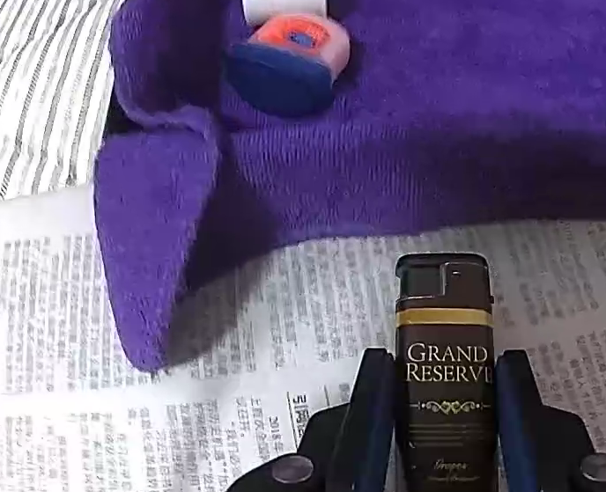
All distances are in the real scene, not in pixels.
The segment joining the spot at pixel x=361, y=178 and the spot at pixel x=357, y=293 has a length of 3.4 cm.
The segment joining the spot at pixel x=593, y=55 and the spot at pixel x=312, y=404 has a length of 16.9 cm.
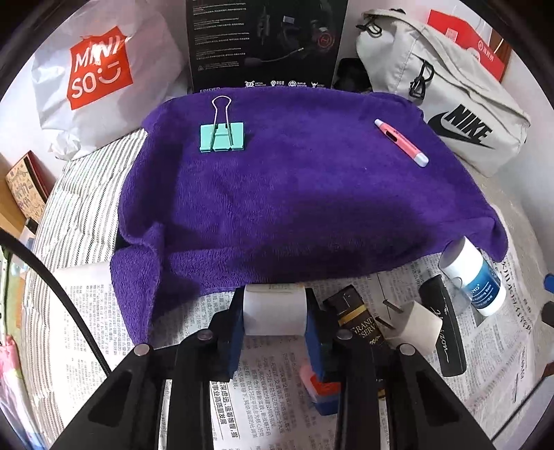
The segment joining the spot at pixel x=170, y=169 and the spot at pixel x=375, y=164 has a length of 19.5 cm.
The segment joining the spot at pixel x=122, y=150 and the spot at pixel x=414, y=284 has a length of 33.4 cm.
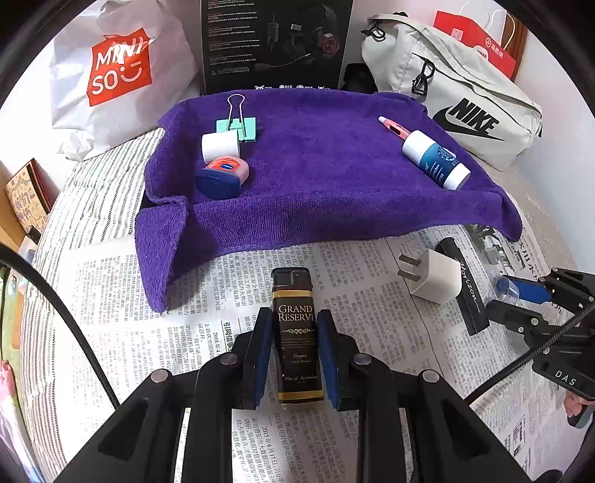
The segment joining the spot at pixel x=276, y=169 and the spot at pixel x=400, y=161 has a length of 13.7 cm.
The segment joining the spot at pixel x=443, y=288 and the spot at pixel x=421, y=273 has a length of 1.8 cm.
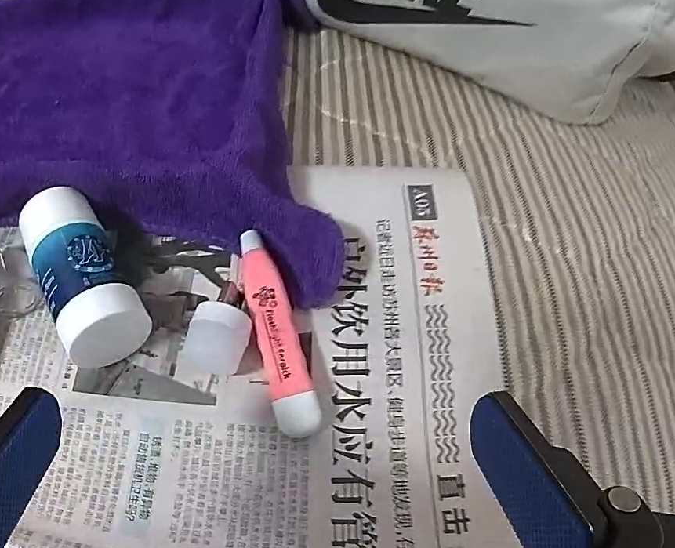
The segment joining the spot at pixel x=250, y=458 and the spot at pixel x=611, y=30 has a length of 28.9 cm.
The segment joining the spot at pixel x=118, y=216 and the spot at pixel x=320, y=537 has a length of 16.0 cm.
